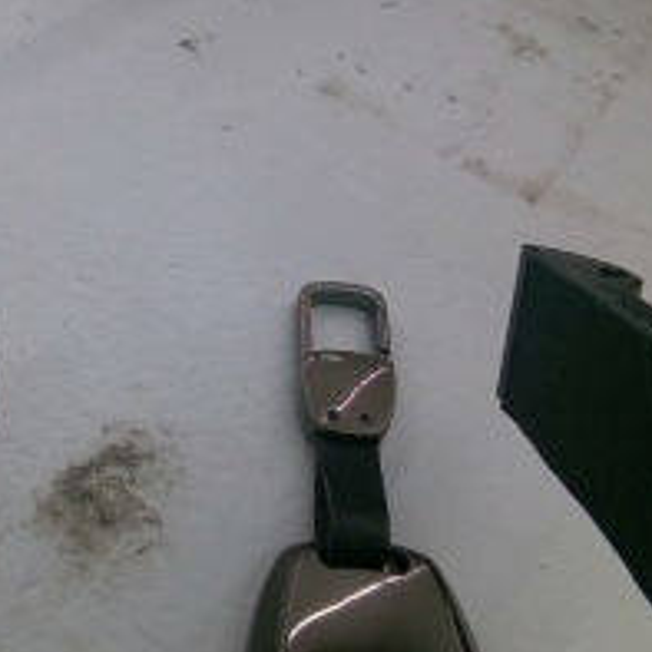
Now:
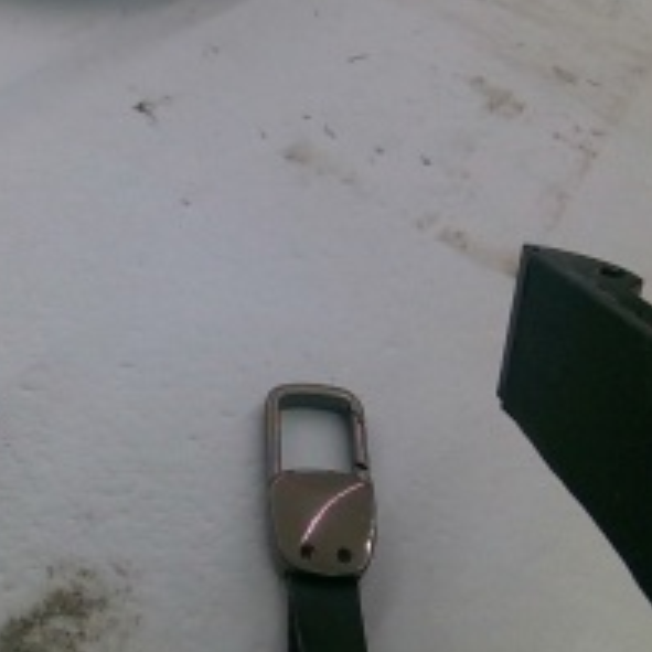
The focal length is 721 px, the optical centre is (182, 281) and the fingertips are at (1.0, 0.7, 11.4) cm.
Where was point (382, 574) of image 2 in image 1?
[401, 442]
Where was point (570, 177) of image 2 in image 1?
[589, 115]
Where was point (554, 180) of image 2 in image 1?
[573, 118]
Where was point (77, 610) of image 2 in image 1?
[129, 461]
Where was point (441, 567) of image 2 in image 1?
[452, 439]
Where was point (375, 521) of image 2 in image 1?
[395, 395]
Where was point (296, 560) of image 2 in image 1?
[323, 422]
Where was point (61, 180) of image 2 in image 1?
[111, 106]
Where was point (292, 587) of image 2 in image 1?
[320, 445]
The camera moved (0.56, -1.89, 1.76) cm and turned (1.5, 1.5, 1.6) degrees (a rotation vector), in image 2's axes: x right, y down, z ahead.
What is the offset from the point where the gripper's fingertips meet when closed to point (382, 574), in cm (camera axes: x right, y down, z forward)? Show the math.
Match in image 1: (401, 442)
Lens distortion: small
With the camera's turn undone = (401, 442) rotated by (-1.5, -1.5, -1.6) degrees = (386, 455)
Parallax in y = 455 − 574 = -119 px
Pixels from centre = 455 − 281 = 174 px
Depth = (focal length × move down − pixels from centre × move ahead) / parallax = (721 × (-1.89) − 174 × 1.76) / (-119) = (-1362.69 − 306.24) / (-119) = -1668.93 / (-119) = 14.0 cm
Right of the camera = (x − centre x) × depth / focal length = (382 − 182) × 14.0 / 721 = 3.9 cm
Down from the camera = (y − centre y) × depth / focal length = (574 − 281) × 14.0 / 721 = 5.7 cm
From the fingertips = (right, down, depth) − fingertips = (3.9, 5.7, 14.0) − (1.0, 0.7, 11.4) = (2.9, 5.0, 2.6) cm
If I closed now, would that point be between the fingertips? no
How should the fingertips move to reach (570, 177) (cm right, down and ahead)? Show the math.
Match in image 1: (589, 115)
Lens distortion: small
With the camera's turn undone = (589, 115) rotated by (-1.5, -1.5, -1.6) degrees = (558, 126)
Parallax in y = 126 − 177 = -51 px
Pixels from centre = 126 − 281 = -155 px
Depth = (focal length × move down − pixels from centre × move ahead) / parallax = (721 × (-1.89) − (-155) × 1.76) / (-51) = (-1362.69 − (-272.8)) / (-51) = -1089.89 / (-51) = 21.4 cm
Right of the camera = (x − centre x) × depth / focal length = (570 − 182) × 21.4 / 721 = 11.5 cm
Down from the camera = (y − centre y) × depth / focal length = (177 − 281) × 21.4 / 721 = -3.1 cm
From the fingertips = (right, down, depth) − fingertips = (11.5, -3.1, 21.4) − (1.0, 0.7, 11.4) = (10.5, -3.8, 10.0) cm
If I closed now, would that point be between the fingertips? no
